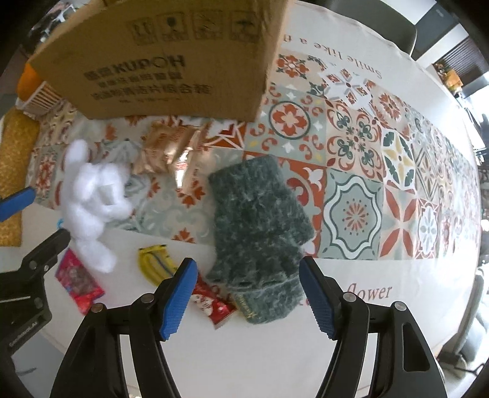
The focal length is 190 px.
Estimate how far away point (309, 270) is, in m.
0.096
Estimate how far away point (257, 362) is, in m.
0.176
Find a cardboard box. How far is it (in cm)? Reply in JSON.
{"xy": [187, 60], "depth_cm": 9.5}
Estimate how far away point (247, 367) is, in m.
0.174
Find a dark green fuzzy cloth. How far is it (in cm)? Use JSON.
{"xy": [262, 227], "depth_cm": 17.1}
